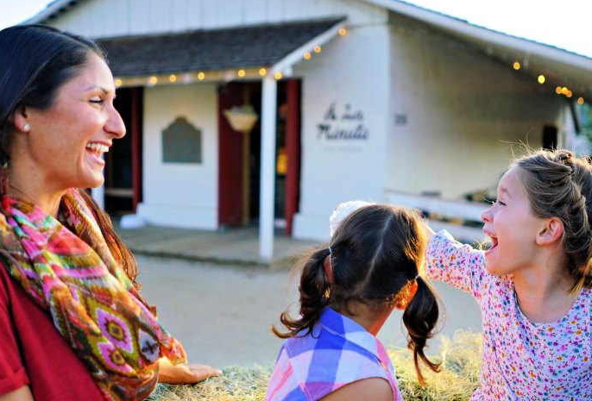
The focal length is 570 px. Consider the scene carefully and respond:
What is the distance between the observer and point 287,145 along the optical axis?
10405 mm

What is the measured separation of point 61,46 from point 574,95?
14.6 m

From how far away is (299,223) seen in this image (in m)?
10.3

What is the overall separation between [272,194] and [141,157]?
5.01 m

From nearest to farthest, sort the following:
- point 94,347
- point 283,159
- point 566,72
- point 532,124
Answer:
point 94,347 < point 566,72 < point 283,159 < point 532,124

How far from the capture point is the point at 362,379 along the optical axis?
55.8 inches

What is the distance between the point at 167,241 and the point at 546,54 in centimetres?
679

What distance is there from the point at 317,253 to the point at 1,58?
3.06 ft

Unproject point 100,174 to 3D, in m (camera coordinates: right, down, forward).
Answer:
(-0.52, -0.07, 1.55)

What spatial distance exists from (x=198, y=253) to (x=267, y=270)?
1283mm

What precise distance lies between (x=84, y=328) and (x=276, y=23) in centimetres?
967

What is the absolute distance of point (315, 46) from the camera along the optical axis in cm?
874

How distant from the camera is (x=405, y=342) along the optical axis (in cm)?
471

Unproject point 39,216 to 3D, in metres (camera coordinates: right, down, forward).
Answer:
(-0.60, 0.04, 1.36)

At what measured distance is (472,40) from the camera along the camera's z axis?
923cm

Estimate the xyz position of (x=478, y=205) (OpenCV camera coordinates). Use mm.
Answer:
(2716, 77, 8294)

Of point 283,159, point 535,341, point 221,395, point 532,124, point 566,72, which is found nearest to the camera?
point 535,341

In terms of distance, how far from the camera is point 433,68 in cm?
1052

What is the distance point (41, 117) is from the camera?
140 cm

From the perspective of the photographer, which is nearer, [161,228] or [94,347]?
[94,347]

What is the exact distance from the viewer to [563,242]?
5.32 feet

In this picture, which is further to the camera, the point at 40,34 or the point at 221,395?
the point at 221,395

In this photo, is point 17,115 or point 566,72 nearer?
point 17,115
